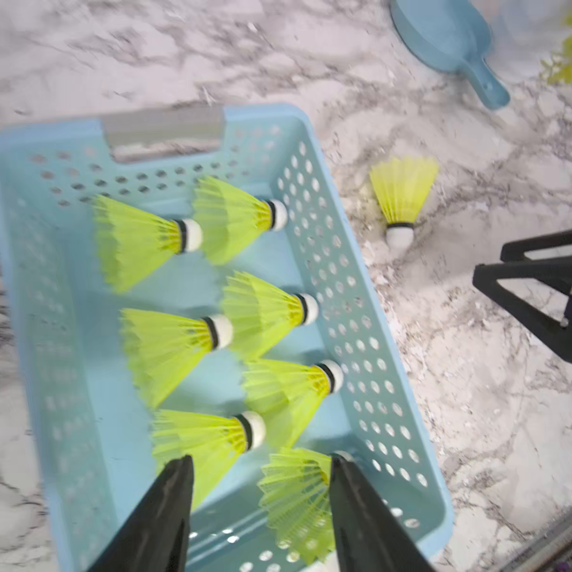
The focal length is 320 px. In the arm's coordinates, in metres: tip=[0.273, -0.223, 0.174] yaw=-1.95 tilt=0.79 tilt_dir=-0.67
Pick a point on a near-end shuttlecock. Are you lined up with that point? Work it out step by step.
Near-end shuttlecock: pixel (296, 500)
Where the gripper would land, going straight down: (204, 425)
Offset right in the picture ≈ 0.070 m
Offset up in the picture ≈ -0.051 m
Picture right, in the arm's axes = (cos(yaw), sin(yaw)) = (cos(-1.95), sin(-1.95)) = (-0.370, -0.929)
Picture up, in the arm's axes = (-sin(yaw), cos(yaw)) = (0.929, -0.370)
Move = offset right · picture right + offset up · picture up = 0.070 · (-0.370, -0.929) + (-0.051) · (0.929, -0.370) = (-0.073, -0.046) m
Target = tip + move = (0.273, -0.223) + (-0.073, -0.046) = (0.200, -0.269) m
Distance to move = √((-0.073)² + (-0.046)²) = 0.086 m
Lined up (within 0.02 m)? 0.086 ≥ 0.02, so no
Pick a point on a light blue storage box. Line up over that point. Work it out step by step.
Light blue storage box: pixel (35, 278)
Where the gripper would land, going straight down: (204, 425)
Offset right in the picture ≈ -0.107 m
Offset up in the picture ≈ 0.083 m
Picture right, in the arm's axes = (cos(yaw), sin(yaw)) = (cos(-1.95), sin(-1.95)) = (-0.370, -0.929)
Picture up, in the arm's axes = (-sin(yaw), cos(yaw)) = (0.929, -0.370)
Move = offset right · picture right + offset up · picture up = -0.107 · (-0.370, -0.929) + 0.083 · (0.929, -0.370) = (0.117, 0.069) m
Target = tip + move = (0.273, -0.223) + (0.117, 0.069) = (0.390, -0.154) m
Distance to move = √(0.117² + 0.069²) = 0.136 m
Lined up before the move (within 0.02 m)? 0.136 ≥ 0.02, so no
